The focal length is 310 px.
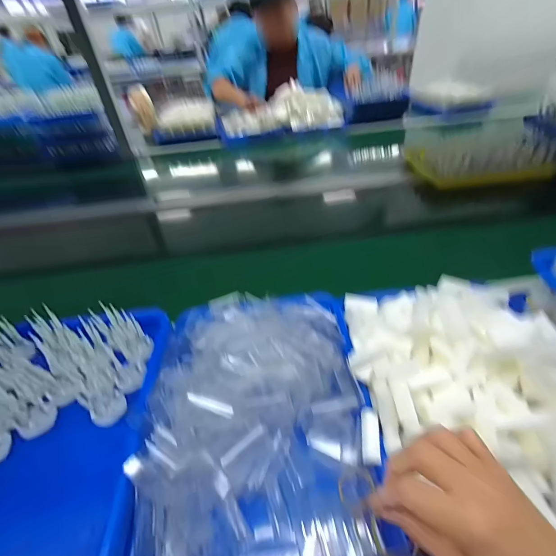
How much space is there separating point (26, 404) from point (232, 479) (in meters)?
0.255

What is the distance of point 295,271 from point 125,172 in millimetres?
720

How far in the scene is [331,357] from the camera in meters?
0.385

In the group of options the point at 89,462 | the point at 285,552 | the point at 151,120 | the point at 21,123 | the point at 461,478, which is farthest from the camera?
the point at 151,120

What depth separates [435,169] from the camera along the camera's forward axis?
773 millimetres

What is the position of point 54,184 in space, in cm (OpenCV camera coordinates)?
(-66.5, -28.0, 93.4)

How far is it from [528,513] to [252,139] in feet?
3.965

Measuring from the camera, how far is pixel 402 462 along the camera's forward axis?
24.6 cm

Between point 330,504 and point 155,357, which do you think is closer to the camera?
point 330,504

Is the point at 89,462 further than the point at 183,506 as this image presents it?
Yes

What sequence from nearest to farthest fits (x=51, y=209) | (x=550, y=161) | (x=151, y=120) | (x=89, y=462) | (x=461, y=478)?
(x=461, y=478) → (x=89, y=462) → (x=550, y=161) → (x=51, y=209) → (x=151, y=120)

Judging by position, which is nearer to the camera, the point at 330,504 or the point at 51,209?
the point at 330,504

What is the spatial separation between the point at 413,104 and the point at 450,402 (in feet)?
4.104

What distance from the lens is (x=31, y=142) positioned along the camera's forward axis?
1.051 meters

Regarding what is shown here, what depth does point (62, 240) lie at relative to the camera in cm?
91.3

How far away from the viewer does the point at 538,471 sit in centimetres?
29.2

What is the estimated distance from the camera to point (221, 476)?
31.2cm

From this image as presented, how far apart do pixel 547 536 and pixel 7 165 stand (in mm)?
1586

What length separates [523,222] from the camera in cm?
79.1

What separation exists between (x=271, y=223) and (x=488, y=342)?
1.033 meters

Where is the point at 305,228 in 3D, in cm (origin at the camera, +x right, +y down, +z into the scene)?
(11.2, -19.9, 126.3)

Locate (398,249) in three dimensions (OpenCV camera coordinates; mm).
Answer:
(423, -101, 1106)

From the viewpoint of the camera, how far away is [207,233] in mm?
1243
